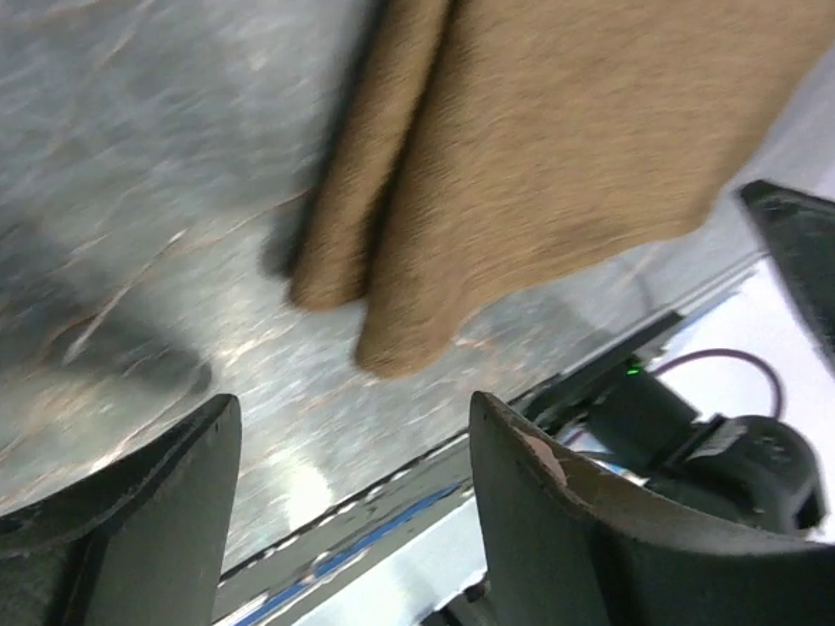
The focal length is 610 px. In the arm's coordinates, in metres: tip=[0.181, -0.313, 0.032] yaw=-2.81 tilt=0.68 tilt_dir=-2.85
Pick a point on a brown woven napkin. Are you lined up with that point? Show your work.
Brown woven napkin: pixel (563, 109)
Spot straight below the gripper: (294, 343)
Error right in the image ≈ 0.085 m
Error up in the image ≈ 0.038 m
Image right, in the arm's axes = (cos(yaw), sin(yaw)) = (cos(-2.81), sin(-2.81)) = (-0.946, -0.326)
Image up, in the arm's axes = (-sin(yaw), cos(yaw)) = (0.326, -0.946)
Move = error right × image right + error up × image up = 0.085 × (-0.946, -0.326) + 0.038 × (0.326, -0.946) = (-0.068, -0.064) m
New position = tip + move = (0.181, -0.313) + (-0.068, -0.064) = (0.113, -0.377) m
Distance to move = √((-0.068)² + (-0.064)²) = 0.093 m
Lined up (within 0.02 m)? 0.093 ≥ 0.02, so no
